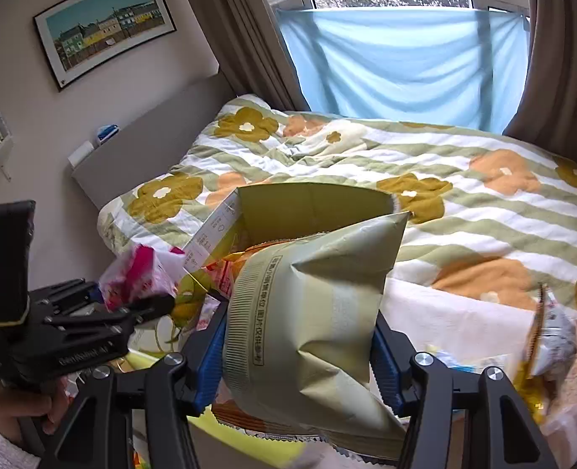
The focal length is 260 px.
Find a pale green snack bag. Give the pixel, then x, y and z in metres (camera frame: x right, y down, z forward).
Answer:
[317,314], at (0.010, 0.028, 0.089)

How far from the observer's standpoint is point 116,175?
3.183 ft

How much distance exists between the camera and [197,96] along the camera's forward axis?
1219mm

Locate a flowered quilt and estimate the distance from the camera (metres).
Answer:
(485, 216), 0.555 metres

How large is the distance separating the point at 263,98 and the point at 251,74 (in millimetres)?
172

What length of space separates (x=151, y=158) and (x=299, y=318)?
1268 mm

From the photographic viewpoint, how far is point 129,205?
35.81 inches

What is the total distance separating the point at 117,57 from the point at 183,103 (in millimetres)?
477

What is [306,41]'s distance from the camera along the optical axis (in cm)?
114.6

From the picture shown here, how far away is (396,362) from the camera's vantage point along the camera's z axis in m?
0.072

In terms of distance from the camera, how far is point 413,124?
0.933 m

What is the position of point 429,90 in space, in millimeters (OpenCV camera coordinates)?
(712, -743, 1019)

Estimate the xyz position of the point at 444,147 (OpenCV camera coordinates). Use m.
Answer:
(0.581, -0.331, 0.797)

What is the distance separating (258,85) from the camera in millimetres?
1317

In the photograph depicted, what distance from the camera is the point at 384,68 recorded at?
107.1cm

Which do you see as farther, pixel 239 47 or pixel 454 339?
pixel 239 47

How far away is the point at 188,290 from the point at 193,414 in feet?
0.963

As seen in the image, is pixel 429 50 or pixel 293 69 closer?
pixel 429 50

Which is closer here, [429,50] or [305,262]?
[305,262]
